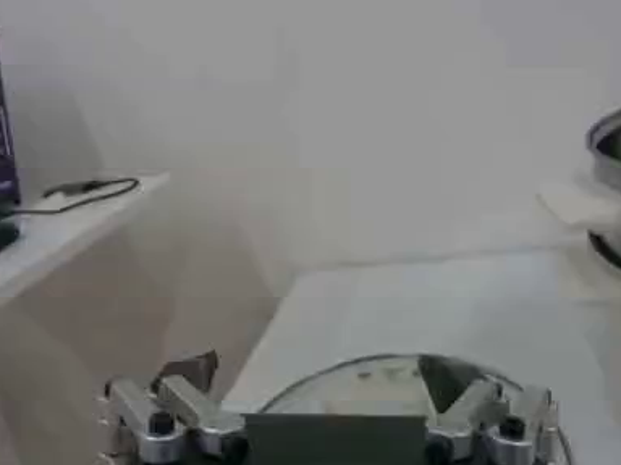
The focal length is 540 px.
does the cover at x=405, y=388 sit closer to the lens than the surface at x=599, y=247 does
No
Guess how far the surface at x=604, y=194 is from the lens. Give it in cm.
35.8
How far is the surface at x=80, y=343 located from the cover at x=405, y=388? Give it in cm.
83.4
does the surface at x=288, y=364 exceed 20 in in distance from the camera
Yes
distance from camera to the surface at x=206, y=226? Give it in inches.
35.5
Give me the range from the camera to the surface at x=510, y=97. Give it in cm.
68.5
